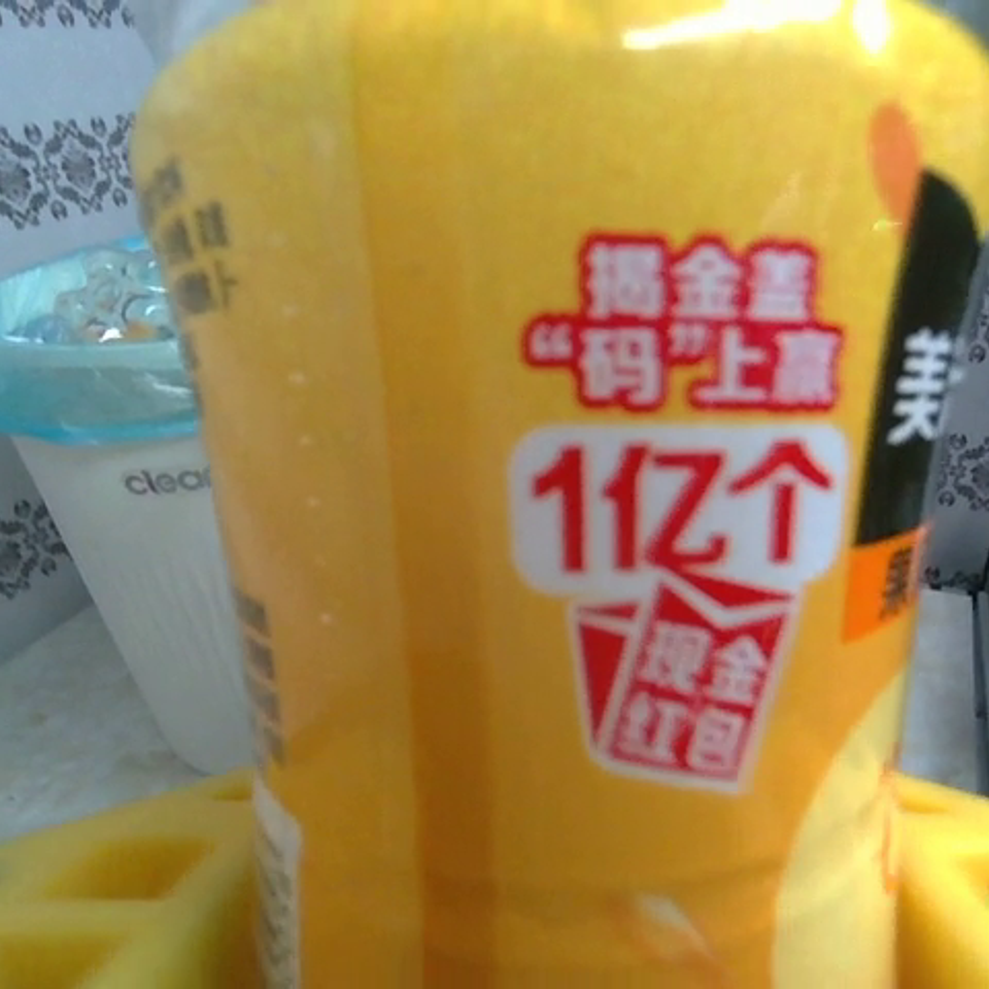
Along the line the hand is pointing, how far ahead of the fingertips does the bin near (137, 598) lie in inches?
11.5 inches

How should I move, left or right, to get my gripper in line with the bin near (137, 598)?
left

